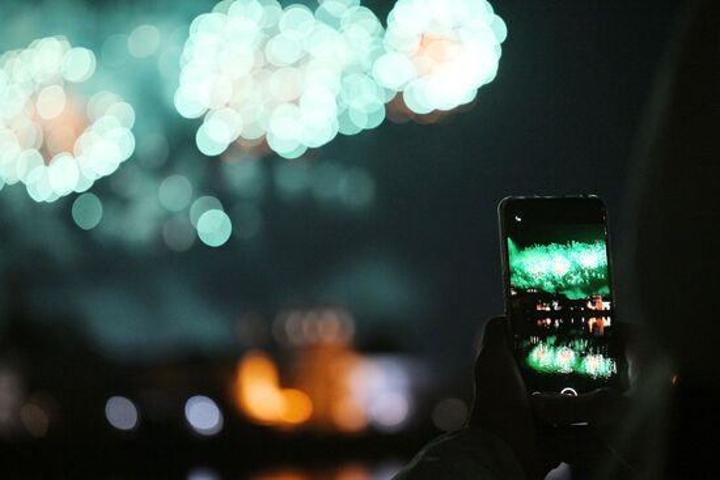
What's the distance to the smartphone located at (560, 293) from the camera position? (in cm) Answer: Approximately 112.6 cm.
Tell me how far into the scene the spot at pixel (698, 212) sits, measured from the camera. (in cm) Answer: Approximately 87.4 cm.
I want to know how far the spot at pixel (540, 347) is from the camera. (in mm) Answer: Approximately 1105 mm.
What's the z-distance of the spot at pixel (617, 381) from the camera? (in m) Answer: Approximately 1.080 m.
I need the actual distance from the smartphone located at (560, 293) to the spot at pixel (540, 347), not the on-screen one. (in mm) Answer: Approximately 44 mm.
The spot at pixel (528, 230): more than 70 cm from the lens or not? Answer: Yes.
